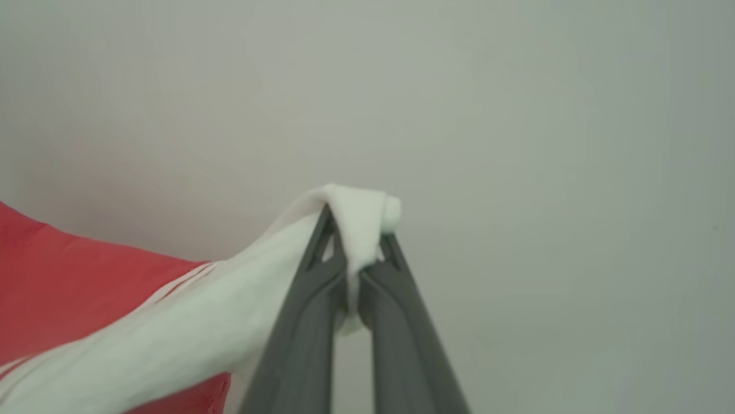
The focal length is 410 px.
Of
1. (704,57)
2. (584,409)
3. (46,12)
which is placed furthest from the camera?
(584,409)

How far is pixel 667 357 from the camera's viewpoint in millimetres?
361

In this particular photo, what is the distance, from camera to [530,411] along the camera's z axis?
396 millimetres

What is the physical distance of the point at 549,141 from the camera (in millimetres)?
308

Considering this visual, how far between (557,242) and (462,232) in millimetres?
76

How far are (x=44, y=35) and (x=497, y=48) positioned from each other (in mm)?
378

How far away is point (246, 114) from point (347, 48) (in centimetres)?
10.0

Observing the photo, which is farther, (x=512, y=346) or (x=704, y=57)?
(x=512, y=346)

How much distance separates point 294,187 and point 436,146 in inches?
4.91

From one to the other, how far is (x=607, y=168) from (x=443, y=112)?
0.433ft

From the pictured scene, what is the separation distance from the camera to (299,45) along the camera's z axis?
11.96 inches

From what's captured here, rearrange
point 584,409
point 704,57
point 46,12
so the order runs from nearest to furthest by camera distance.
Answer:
point 704,57 < point 46,12 < point 584,409

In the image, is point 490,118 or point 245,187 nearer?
point 490,118

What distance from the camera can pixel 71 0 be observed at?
30.9cm

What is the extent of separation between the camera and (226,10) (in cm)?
30.0

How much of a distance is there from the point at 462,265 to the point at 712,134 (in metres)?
0.21

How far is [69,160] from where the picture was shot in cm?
35.9

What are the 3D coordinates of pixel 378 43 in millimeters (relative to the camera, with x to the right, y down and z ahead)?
(8, -124, 297)

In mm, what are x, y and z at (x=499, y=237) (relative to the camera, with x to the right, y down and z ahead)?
(110, 25, 340)

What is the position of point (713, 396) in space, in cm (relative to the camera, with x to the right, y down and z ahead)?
(31.3, 17.2, 36.9)

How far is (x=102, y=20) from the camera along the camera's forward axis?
0.31 metres

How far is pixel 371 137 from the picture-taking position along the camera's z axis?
0.32 metres

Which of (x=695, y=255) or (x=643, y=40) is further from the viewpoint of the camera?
(x=695, y=255)
